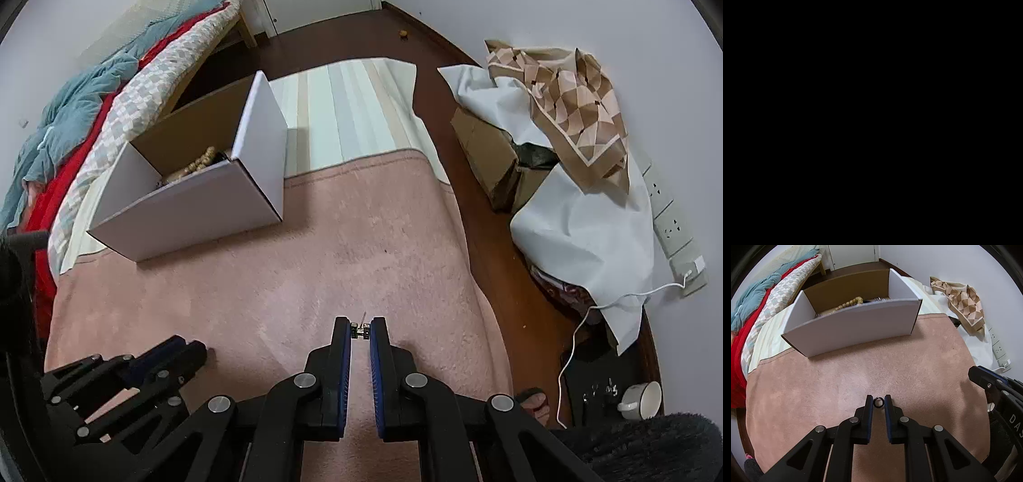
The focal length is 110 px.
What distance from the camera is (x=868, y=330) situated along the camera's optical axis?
0.462ft

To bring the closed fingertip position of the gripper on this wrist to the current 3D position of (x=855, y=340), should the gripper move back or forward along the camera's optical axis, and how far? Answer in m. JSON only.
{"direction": "forward", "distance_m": 0.025}

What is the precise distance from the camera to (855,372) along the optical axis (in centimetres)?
15.0

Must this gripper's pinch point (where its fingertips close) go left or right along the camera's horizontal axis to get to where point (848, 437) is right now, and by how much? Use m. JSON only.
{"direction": "left", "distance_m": 0.017}

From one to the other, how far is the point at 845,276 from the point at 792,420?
26.1cm

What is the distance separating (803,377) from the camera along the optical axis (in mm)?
150

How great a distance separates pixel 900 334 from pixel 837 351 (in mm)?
100

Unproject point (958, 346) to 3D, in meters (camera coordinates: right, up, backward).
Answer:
(0.144, 0.039, -0.161)

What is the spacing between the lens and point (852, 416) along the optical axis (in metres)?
0.130

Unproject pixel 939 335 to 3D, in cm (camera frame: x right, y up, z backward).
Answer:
(10.8, 5.7, -16.9)

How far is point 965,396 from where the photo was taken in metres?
0.131

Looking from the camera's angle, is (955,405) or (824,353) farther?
(824,353)

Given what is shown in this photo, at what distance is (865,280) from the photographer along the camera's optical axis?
0.164 metres

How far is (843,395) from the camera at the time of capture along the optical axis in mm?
140

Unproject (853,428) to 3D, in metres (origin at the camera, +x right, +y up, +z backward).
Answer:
(-0.016, -0.040, -0.066)

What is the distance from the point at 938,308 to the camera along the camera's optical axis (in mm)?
199

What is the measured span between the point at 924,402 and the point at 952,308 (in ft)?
2.350

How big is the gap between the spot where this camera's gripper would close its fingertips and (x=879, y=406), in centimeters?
1.2

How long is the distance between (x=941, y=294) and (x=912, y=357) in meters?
0.712

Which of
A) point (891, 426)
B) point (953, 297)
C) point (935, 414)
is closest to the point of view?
point (891, 426)

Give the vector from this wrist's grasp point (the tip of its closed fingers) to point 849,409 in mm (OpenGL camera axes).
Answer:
(-36, -17, -2)

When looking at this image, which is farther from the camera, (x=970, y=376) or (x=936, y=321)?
(x=936, y=321)

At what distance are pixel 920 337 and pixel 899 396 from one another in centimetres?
10.0

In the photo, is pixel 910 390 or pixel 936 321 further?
pixel 936 321

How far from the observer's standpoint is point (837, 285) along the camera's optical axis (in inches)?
6.19

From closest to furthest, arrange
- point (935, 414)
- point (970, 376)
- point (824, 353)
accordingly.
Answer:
point (970, 376) < point (935, 414) < point (824, 353)

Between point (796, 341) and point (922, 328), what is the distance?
198 mm
